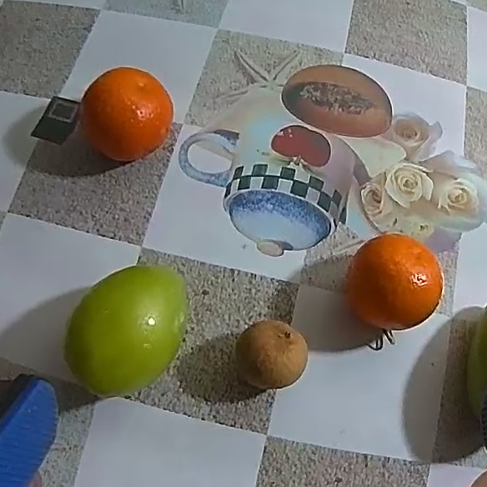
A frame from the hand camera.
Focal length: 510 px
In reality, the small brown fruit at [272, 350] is 1 inch wide.
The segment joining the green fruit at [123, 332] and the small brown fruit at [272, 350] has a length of 2 inches.
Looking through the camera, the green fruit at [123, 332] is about 6 inches away.
